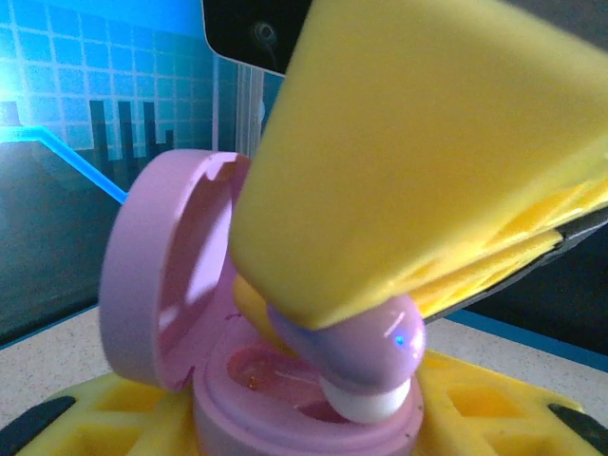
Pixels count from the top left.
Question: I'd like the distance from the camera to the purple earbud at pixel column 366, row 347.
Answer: Approximately 4.0 centimeters.

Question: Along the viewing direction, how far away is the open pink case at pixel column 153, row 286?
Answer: Approximately 5.3 centimeters.

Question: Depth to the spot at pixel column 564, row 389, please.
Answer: Approximately 47.3 centimeters.

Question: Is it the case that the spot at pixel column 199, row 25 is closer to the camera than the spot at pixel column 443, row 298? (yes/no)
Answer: No.

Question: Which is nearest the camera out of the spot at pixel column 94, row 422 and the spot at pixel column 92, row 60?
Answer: The spot at pixel column 94, row 422.

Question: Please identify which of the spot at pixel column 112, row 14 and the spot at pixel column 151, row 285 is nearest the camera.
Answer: The spot at pixel column 151, row 285.

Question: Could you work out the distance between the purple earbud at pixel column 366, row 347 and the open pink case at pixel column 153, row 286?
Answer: Approximately 3.2 centimeters.

